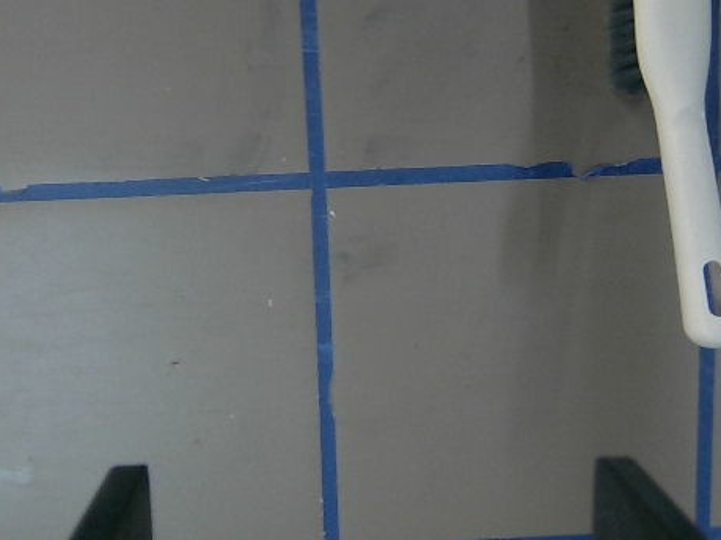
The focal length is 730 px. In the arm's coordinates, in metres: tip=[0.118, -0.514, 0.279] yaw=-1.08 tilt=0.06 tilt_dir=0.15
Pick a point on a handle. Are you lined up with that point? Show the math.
Handle: at (707, 288)
Spot straight below the gripper: (329, 290)
Error right in the picture ≈ 0.185 m
Error up in the picture ≈ 0.009 m
Picture right, in the arm's axes = (cos(yaw), sin(yaw)) = (cos(-1.08), sin(-1.08)) = (0.471, -0.882)
Picture up, in the arm's axes = (-sin(yaw), cos(yaw)) = (0.882, 0.471)
Move = error right × picture right + error up × picture up = 0.185 × (0.471, -0.882) + 0.009 × (0.882, 0.471) = (0.095, -0.159) m
New position = tip + move = (0.118, -0.514) + (0.095, -0.159) = (0.213, -0.673) m
Distance to move = √(0.095² + (-0.159)²) = 0.185 m
Lined up (within 0.02 m)? 0.185 ≥ 0.02, so no
